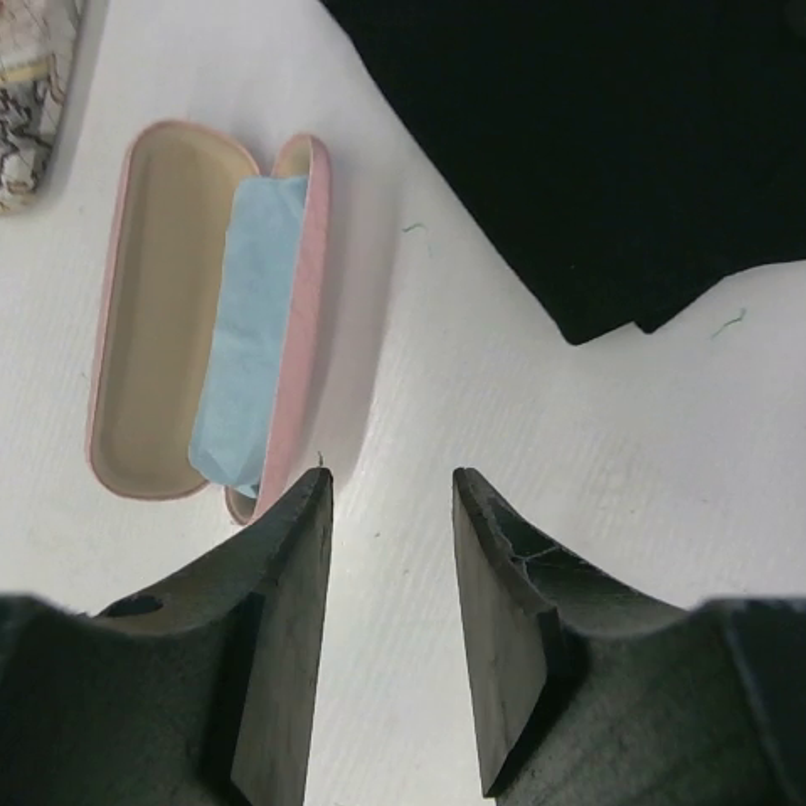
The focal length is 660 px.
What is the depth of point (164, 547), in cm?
31.6
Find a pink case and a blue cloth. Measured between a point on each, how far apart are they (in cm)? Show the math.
Pink case: at (185, 169), depth: about 27.5 cm
Blue cloth: at (229, 436), depth: about 29.5 cm
Offset in the image plane: about 11.4 cm
Depth offset = 29.5 - 27.5 = 2.0 cm
Total distance = sqrt(offset in the image plane^2 + depth offset^2) = sqrt(11.4^2 + 2.0^2) = 11.6 cm
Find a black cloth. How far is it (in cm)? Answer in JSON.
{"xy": [648, 150], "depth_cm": 24.7}
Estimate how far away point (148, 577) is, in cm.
31.7
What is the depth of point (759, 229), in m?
0.24
